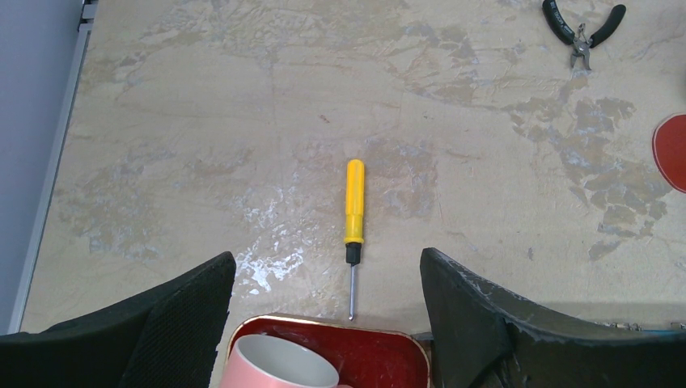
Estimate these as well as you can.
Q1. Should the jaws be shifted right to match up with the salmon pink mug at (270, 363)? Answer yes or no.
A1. No.

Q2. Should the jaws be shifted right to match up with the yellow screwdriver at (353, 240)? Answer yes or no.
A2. Yes.

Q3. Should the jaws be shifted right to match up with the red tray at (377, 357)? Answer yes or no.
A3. Yes.

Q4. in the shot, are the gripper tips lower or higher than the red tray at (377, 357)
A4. Higher.

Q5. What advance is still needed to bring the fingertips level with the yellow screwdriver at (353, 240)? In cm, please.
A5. Approximately 10.1 cm.

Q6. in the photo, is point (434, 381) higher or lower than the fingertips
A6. Lower.

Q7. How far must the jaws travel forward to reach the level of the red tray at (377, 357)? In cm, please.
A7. Approximately 1.5 cm.

